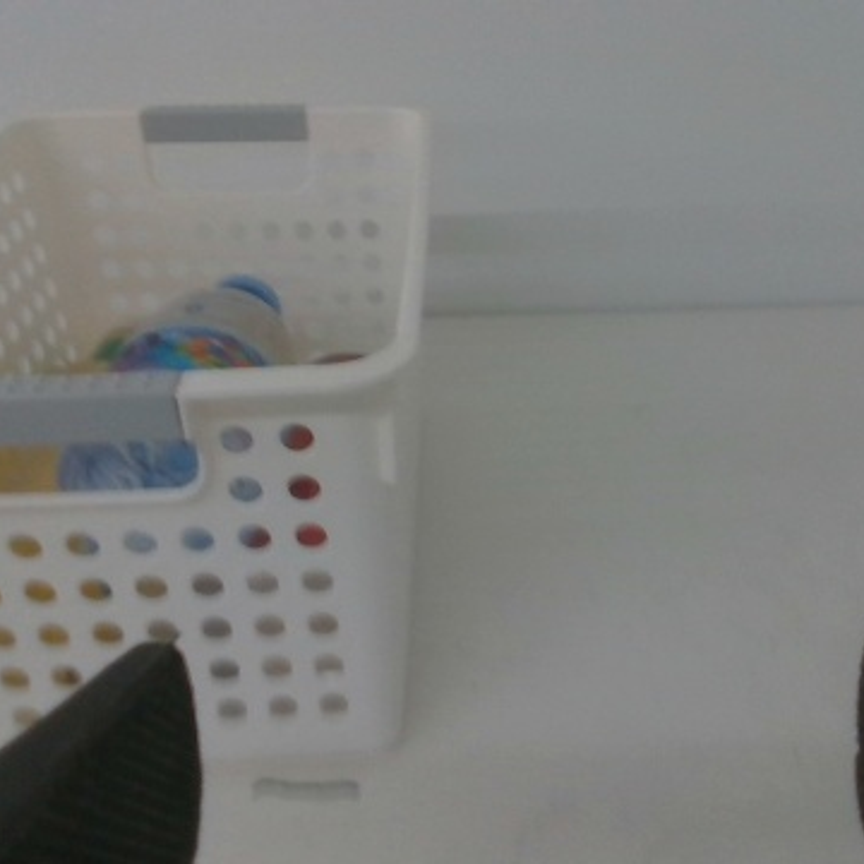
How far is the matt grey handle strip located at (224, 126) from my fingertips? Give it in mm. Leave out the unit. 414
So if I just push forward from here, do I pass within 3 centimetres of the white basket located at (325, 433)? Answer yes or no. No.
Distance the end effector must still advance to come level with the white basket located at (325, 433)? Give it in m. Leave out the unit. 0.147
